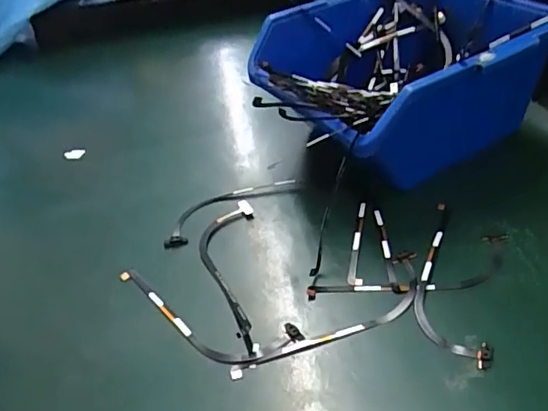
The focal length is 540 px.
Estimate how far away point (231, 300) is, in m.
0.22
